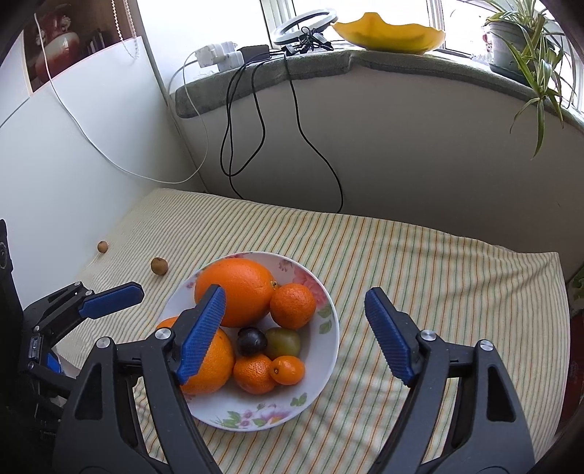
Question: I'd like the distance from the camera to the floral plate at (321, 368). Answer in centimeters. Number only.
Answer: 14.9

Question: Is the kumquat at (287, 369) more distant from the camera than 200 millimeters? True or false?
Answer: false

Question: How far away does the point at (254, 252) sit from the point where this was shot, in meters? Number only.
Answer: 0.234

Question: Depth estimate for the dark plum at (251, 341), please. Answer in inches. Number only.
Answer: 6.2

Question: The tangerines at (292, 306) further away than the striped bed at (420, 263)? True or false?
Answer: false

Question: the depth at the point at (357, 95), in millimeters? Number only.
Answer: 286

